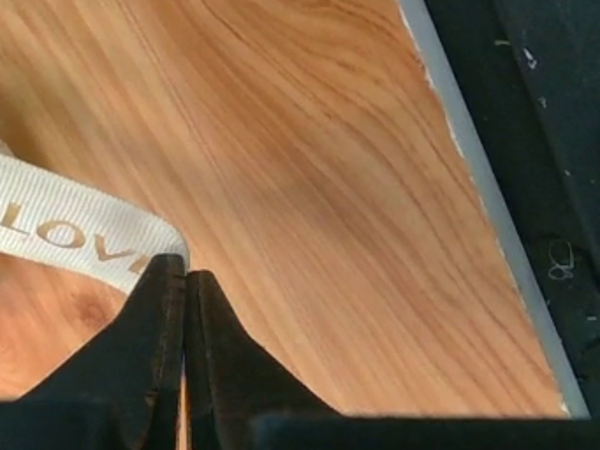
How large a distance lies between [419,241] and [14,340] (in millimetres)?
138

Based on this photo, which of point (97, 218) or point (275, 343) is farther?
point (275, 343)

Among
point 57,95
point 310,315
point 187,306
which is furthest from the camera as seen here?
point 310,315

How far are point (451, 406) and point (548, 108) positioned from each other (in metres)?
0.090

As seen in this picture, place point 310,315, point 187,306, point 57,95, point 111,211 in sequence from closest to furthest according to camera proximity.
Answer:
point 187,306 → point 111,211 → point 57,95 → point 310,315

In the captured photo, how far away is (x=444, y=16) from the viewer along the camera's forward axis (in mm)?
143

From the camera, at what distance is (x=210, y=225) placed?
0.186 metres

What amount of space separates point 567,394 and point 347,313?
0.055 meters

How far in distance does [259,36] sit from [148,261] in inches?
1.98

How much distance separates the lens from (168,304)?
11.4cm

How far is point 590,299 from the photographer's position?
0.176 metres

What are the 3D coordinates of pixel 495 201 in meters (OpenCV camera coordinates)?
(0.040, -0.005, 0.165)

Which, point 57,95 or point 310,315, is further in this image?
point 310,315

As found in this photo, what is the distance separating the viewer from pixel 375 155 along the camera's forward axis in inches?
6.41

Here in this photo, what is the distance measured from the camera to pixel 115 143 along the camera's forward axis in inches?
6.97

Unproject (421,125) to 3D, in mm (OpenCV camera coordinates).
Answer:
(24, -20, 156)

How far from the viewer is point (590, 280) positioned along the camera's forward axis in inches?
6.82

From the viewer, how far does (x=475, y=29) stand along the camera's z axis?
143 millimetres

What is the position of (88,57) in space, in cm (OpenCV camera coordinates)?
(-4.7, -3.7, 16.3)

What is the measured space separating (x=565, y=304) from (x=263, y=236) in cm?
6.9

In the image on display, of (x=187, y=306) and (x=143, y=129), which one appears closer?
(x=187, y=306)

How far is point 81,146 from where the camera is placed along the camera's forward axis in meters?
0.180

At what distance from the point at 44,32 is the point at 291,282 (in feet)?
0.276
